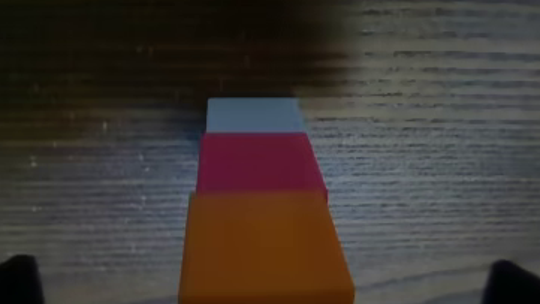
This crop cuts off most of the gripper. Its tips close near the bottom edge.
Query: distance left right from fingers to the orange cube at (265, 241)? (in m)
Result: Something like 0.002 m to the right.
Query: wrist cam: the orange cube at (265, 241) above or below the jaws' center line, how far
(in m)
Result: 0.021 m up in the wrist view.
